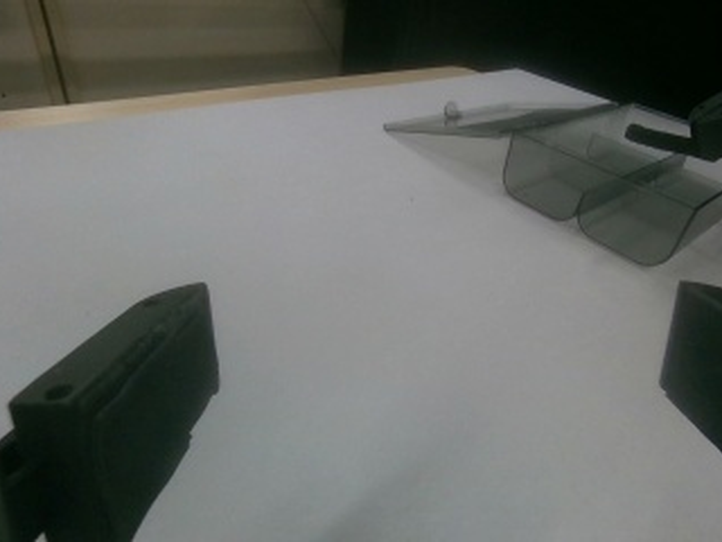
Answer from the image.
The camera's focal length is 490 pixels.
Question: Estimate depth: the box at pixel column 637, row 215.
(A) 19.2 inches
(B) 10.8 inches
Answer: (B) 10.8 inches

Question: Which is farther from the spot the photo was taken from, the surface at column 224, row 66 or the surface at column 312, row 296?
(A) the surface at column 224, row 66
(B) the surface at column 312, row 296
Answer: (A) the surface at column 224, row 66

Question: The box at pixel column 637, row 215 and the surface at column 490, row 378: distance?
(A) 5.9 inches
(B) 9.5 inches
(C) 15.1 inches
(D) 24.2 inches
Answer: (A) 5.9 inches

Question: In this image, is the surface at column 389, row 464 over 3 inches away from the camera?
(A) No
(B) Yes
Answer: (B) Yes

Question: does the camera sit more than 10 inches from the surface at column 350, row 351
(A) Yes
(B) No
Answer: (B) No

